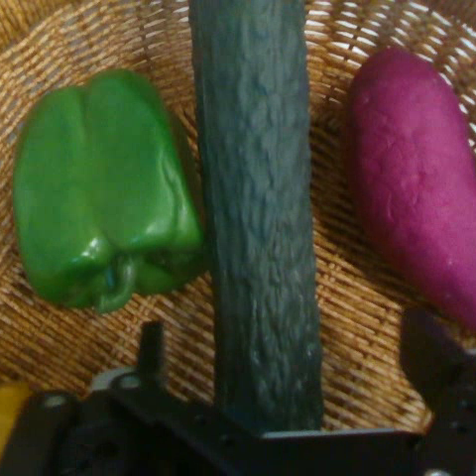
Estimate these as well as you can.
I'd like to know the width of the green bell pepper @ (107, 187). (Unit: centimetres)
roughly 6.2 centimetres
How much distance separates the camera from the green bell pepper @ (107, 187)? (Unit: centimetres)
roughly 20.0 centimetres
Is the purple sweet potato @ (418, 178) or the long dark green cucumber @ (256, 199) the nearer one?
the long dark green cucumber
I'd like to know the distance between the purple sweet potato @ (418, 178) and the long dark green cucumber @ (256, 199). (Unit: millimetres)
roughly 73 millimetres
